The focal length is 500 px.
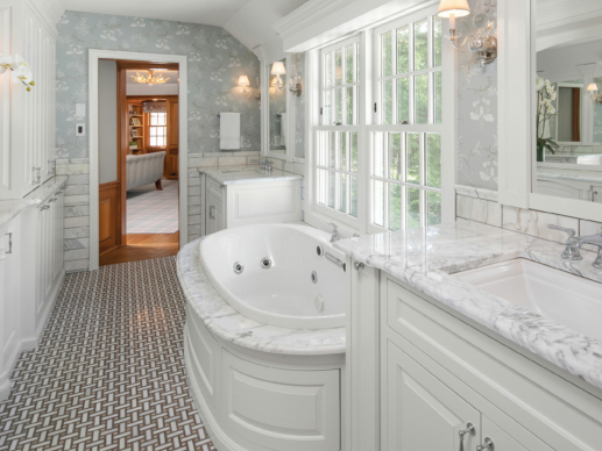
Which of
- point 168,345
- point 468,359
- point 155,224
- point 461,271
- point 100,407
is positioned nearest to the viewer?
point 468,359

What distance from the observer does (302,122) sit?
408 cm

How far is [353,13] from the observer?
266cm

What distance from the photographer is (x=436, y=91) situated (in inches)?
96.1

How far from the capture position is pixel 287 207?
425 cm

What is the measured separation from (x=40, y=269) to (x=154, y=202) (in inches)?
241

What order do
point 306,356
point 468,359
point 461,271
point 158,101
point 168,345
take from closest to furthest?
1. point 468,359
2. point 461,271
3. point 306,356
4. point 168,345
5. point 158,101

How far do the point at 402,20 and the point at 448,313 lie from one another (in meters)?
1.94

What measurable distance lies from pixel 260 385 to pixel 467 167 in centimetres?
125

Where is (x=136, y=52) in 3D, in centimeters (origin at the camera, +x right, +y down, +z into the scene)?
(-153, -162, 476)

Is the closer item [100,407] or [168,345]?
[100,407]

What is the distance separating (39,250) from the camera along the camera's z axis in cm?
329

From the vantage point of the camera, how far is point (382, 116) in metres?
2.96

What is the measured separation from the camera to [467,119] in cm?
210

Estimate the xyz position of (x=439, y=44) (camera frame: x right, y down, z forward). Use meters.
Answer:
(0.68, -0.89, 2.39)

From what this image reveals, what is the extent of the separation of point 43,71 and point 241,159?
202 centimetres

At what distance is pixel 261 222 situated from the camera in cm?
420

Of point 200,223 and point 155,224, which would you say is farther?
point 155,224

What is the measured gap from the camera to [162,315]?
12.0 feet

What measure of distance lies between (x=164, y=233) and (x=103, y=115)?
6.03ft

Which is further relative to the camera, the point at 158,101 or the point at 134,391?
the point at 158,101

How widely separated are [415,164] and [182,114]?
3.03m

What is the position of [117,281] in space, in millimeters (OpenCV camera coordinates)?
(-1606, 495, 4489)
